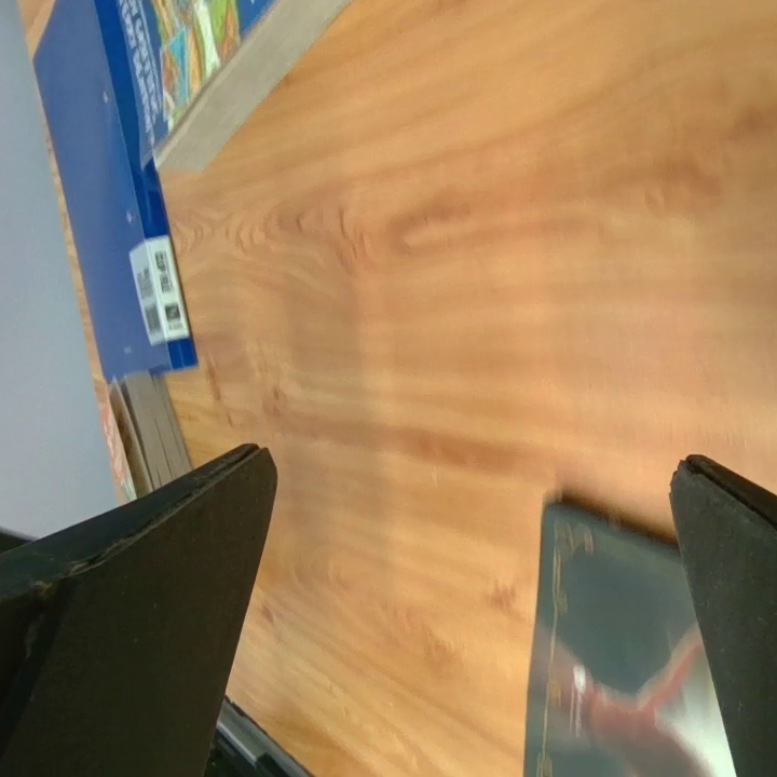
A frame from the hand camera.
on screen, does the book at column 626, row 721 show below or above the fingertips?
In the camera image, the book at column 626, row 721 is below the fingertips.
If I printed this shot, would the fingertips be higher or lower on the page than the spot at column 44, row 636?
The fingertips are higher in the shot.
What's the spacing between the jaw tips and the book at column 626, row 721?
14.6 cm away.
